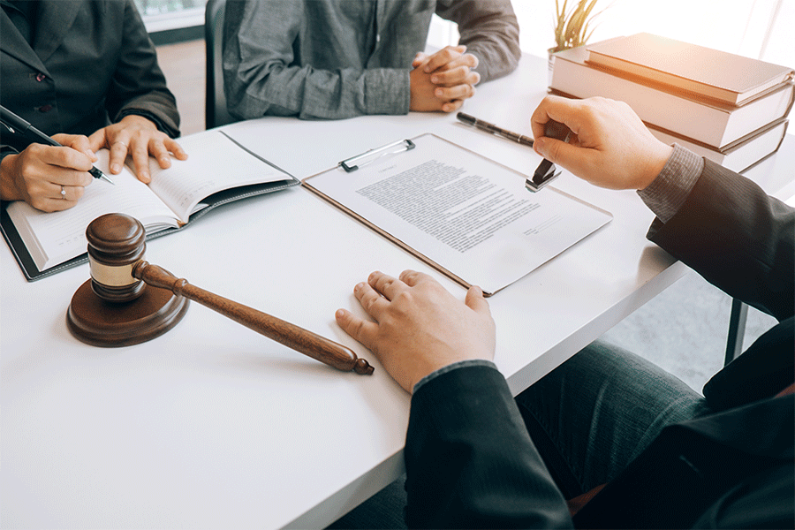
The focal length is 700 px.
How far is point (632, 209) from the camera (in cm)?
75.3
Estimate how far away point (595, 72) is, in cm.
86.4
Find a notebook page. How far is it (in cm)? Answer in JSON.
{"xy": [91, 206], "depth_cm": 68.7}
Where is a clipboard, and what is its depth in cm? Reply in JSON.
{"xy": [458, 210], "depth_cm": 72.3}
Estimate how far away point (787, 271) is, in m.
0.617
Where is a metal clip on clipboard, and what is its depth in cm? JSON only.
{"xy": [375, 155], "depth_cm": 82.9}
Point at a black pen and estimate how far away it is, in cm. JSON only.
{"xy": [495, 129], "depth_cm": 89.3}
